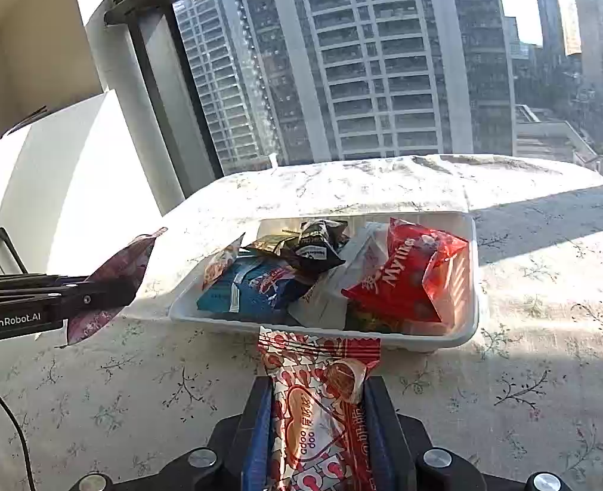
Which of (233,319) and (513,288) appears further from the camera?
(233,319)

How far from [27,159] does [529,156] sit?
0.91 m

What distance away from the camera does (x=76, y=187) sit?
0.60 m

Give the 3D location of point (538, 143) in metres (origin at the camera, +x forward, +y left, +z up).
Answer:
(0.582, -0.444, 0.211)

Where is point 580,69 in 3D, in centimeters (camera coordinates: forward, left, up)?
(47.2, -49.2, 34.4)

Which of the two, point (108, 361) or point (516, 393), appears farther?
point (108, 361)

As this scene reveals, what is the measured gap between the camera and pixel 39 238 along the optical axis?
1.733 ft

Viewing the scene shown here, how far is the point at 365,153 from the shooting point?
2.440ft

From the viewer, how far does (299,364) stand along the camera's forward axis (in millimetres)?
119

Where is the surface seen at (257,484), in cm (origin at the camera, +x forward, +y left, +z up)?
(6.9, 1.0, -5.2)

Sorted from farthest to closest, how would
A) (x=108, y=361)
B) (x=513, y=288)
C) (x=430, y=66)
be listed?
(x=430, y=66) > (x=108, y=361) > (x=513, y=288)

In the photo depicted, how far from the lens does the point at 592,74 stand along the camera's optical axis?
1.523 ft

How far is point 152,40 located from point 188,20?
0.10 m

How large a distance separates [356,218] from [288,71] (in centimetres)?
45.2

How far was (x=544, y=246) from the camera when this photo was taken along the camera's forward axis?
0.34m

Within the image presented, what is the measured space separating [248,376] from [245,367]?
0.01m

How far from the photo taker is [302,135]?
30.56 inches

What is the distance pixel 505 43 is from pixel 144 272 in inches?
26.35

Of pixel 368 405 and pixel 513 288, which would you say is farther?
pixel 513 288

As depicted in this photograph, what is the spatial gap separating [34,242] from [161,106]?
391mm

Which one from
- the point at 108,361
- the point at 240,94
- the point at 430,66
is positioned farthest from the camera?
the point at 240,94

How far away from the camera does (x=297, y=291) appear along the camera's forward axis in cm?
31.0

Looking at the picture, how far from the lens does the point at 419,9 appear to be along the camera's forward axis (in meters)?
0.55
